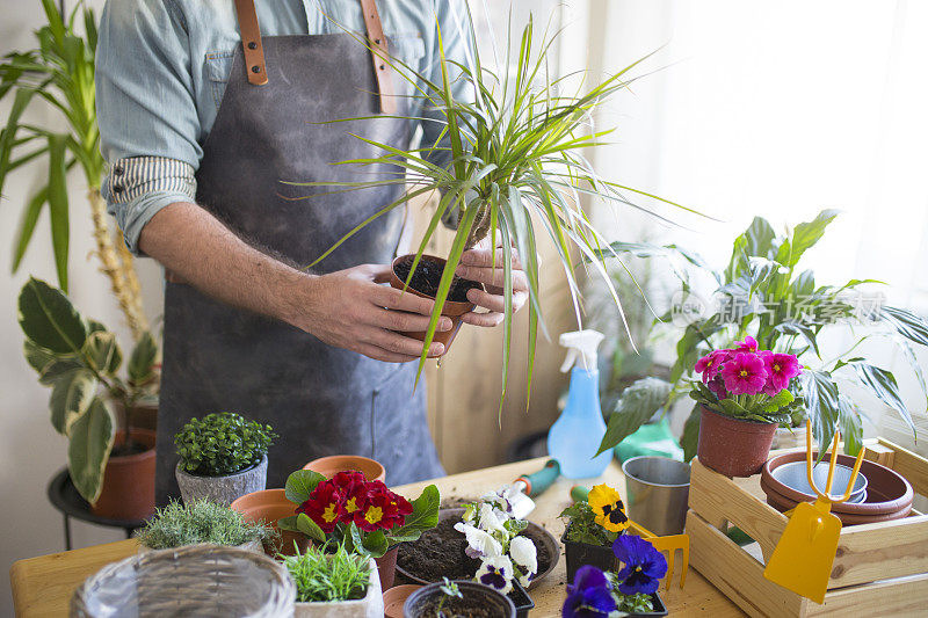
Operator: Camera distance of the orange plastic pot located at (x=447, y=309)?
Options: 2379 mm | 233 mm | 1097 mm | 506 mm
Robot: 1097 mm
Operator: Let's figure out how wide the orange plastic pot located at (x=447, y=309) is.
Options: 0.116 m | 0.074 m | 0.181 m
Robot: 0.116 m
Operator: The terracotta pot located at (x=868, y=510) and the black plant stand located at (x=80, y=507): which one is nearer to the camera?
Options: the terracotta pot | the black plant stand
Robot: the terracotta pot
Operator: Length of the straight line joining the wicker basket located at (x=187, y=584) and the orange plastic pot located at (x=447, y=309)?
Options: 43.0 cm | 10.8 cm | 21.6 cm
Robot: 43.0 cm
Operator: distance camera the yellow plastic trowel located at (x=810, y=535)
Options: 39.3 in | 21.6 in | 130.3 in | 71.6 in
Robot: 39.3 in
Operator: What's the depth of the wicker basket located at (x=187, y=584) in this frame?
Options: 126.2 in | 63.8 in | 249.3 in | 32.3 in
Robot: 32.3 in
